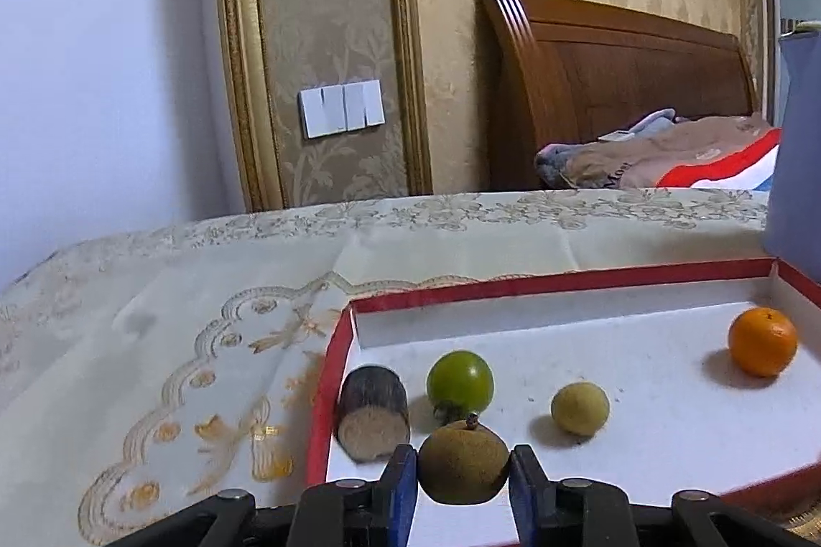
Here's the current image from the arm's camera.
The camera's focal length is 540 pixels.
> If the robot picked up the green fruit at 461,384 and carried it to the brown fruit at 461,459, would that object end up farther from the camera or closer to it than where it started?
Closer
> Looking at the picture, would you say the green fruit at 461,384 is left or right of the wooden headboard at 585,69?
Left
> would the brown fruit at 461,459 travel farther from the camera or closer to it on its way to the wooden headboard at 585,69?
Farther
